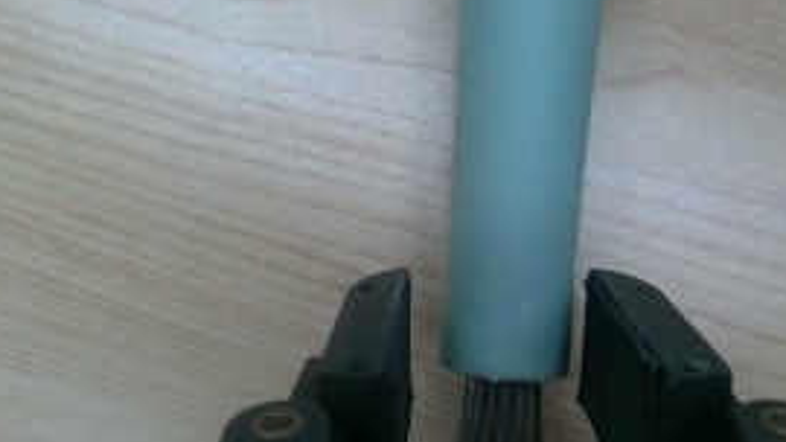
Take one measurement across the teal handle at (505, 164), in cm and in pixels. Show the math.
Real size ≈ 1.8 cm
Endpoints: (456, 161), (584, 169)
Size in pixels = sqrt((584 - 456)^2 + (169 - 161)^2) = 128 px
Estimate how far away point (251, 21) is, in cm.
12.0
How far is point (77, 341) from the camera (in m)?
0.124
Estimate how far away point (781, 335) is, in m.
0.125
